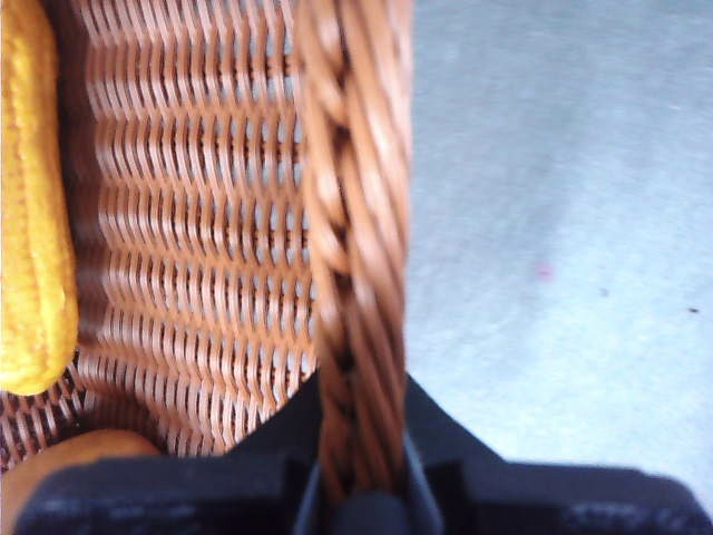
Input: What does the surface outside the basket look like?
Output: It is a plain, pale grey-blue surface with a few small specks on it.
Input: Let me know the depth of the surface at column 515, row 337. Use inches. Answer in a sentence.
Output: The camera sees the surface at column 515, row 337 at a depth of 12.2 in.
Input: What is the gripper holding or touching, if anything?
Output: The thick braided rim of the basket
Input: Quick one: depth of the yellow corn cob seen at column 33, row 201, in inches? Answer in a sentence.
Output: In this image, the depth of the yellow corn cob seen at column 33, row 201 is roughly 7.5 in.
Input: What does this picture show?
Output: A black gripper is at the rim of a brown woven basket that has a long yellow item and a rounded orange item in it, with a plain pale surface to the right.
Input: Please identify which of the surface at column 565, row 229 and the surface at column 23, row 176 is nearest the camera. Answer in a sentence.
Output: Between the surface at column 565, row 229 and the surface at column 23, row 176, the one closer to the camera is the surface at column 23, row 176.
